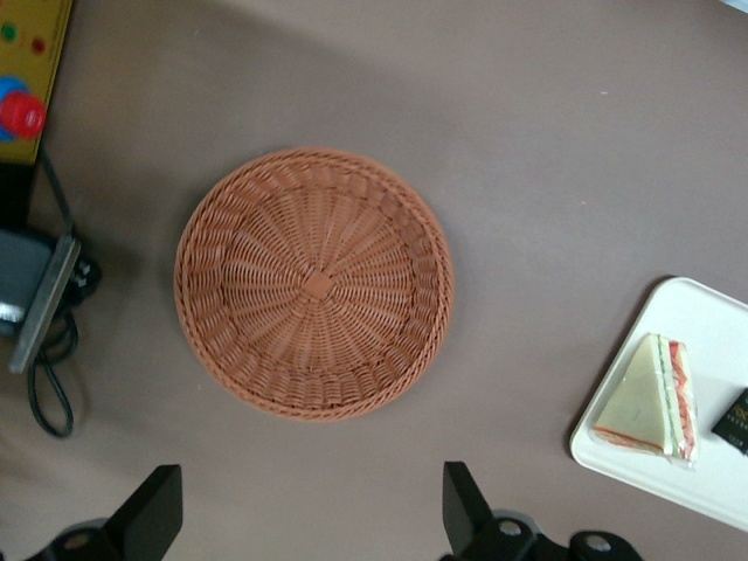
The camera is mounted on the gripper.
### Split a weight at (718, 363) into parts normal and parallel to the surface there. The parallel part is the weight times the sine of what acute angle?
Approx. 0°

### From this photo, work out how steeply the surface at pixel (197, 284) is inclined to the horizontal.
Approx. 60°

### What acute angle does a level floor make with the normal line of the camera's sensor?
Approx. 79°

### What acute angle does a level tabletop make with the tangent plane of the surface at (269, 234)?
Approx. 1°

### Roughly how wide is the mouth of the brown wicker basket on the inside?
Approx. 27.4 cm

